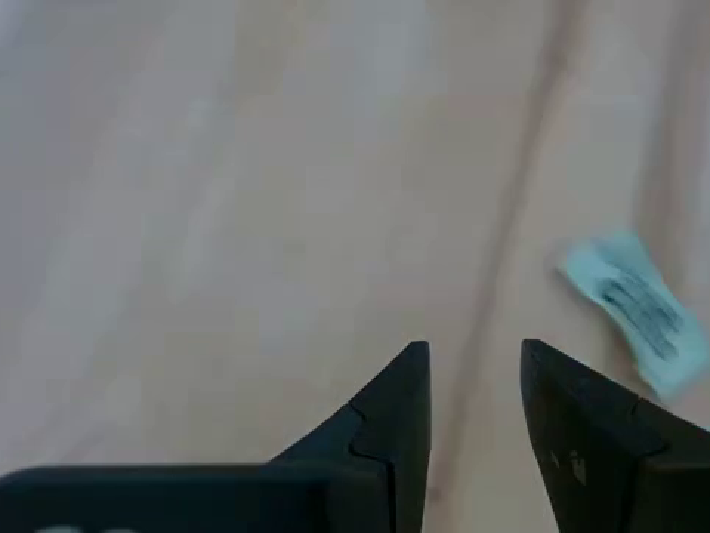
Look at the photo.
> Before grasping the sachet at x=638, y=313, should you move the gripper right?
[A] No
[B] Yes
[B]
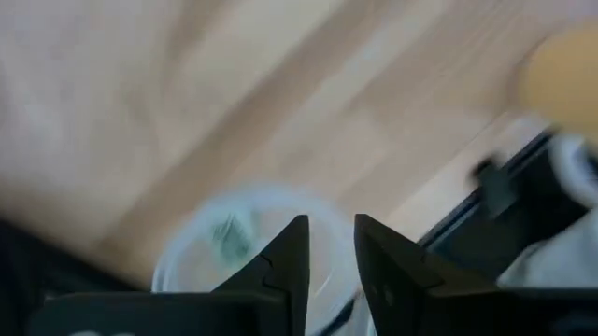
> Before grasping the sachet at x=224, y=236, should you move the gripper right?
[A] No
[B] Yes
[A]
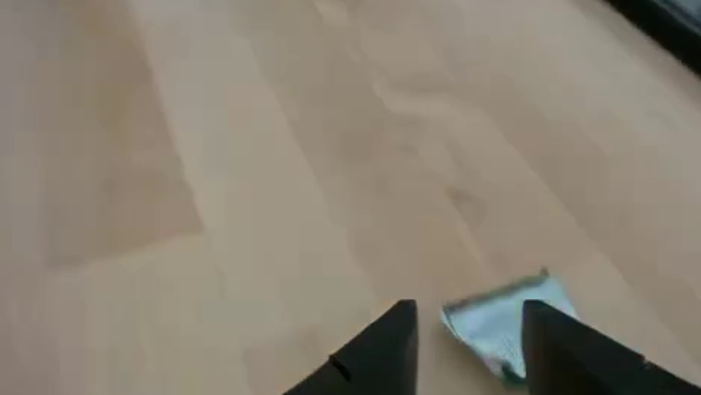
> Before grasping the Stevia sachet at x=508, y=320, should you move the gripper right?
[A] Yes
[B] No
[A]
